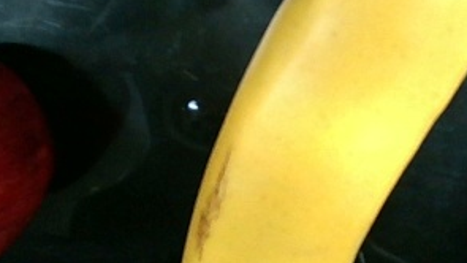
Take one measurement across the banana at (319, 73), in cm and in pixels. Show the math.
True size ≈ 3.7 cm
Opposite edges: (258, 44), (431, 126)
Size in pixels = sqrt((431 - 258)^2 + (126 - 44)^2) = 191 px
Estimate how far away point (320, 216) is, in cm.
11.9
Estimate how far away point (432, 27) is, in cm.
10.6
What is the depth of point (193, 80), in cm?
21.2
